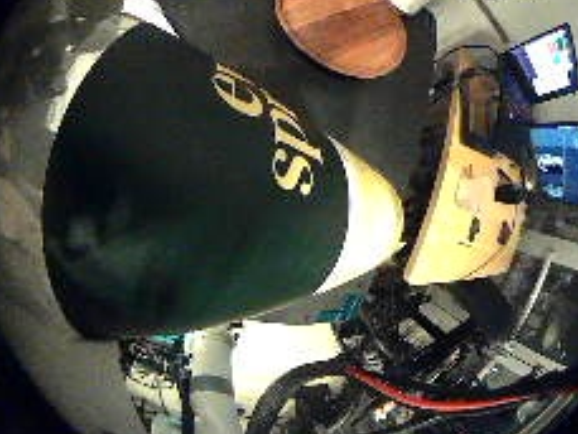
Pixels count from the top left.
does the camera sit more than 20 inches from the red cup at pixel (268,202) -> I can't answer that: there isn't a red cup in the photo.
If I'm looking through this camera, how far away is the round wooden tray at pixel (342,18)? -> 7.7 inches
